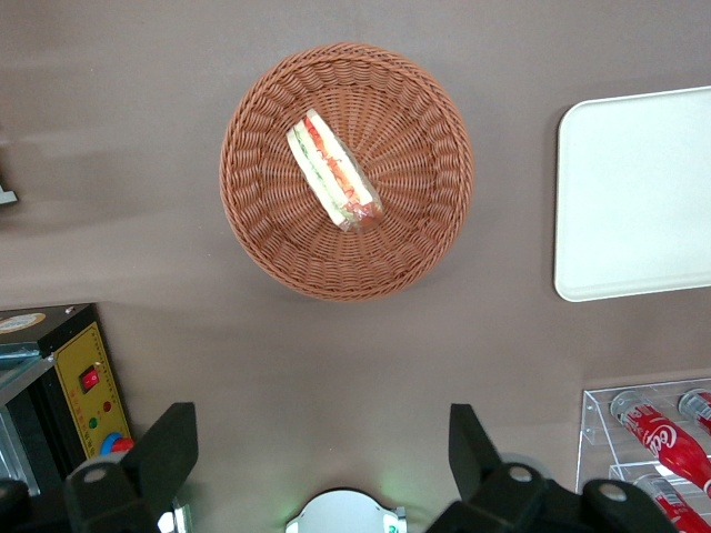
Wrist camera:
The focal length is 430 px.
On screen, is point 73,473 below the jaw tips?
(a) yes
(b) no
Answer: (a)
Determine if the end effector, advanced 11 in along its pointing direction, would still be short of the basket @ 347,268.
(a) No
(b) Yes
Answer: (b)
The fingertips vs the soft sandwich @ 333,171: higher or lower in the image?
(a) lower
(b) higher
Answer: (a)
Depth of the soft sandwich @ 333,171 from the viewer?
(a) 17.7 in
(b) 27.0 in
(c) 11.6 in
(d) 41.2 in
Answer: (a)
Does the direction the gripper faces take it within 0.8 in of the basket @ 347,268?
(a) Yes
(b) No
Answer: (a)
